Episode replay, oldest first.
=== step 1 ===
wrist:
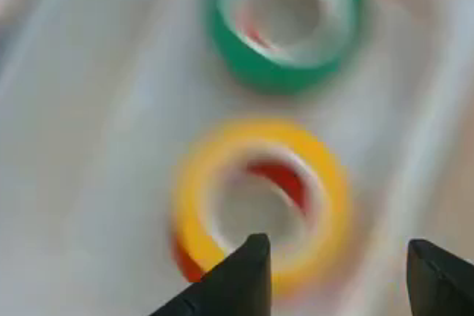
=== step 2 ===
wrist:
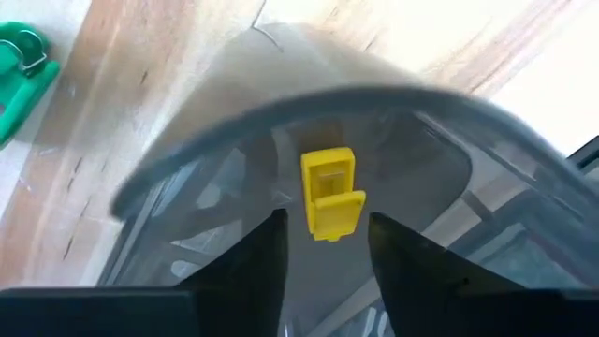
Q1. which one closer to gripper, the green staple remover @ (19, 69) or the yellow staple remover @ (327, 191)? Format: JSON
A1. {"estimate": "yellow staple remover"}

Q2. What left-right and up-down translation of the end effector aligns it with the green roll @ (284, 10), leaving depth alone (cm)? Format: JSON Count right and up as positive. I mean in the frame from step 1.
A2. {"right_cm": -1.8, "up_cm": 5.2}

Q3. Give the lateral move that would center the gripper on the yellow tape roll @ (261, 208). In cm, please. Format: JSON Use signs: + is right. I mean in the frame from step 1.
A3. {"right_cm": -2.9}

